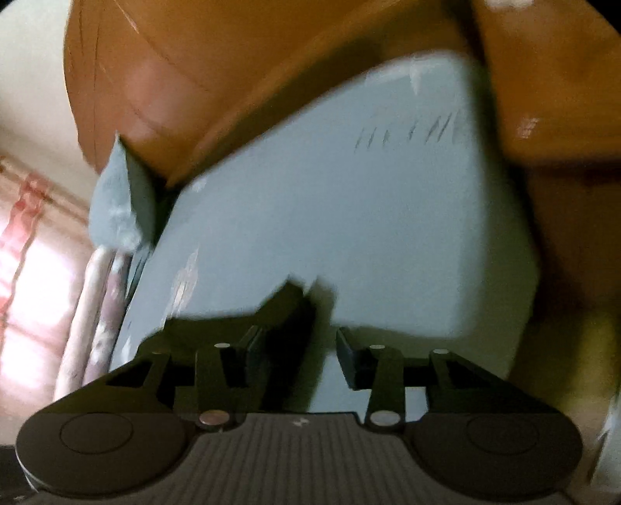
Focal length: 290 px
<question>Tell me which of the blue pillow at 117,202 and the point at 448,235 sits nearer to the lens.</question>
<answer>The point at 448,235.</answer>
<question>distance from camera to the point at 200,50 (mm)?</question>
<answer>About 331mm.</answer>
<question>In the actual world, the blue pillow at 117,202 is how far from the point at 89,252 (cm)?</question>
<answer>About 172.8cm.</answer>
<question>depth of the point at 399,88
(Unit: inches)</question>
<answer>About 8.9in.</answer>
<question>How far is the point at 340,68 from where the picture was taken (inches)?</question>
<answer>About 11.5in.</answer>
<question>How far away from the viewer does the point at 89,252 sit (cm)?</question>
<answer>About 199.8cm.</answer>
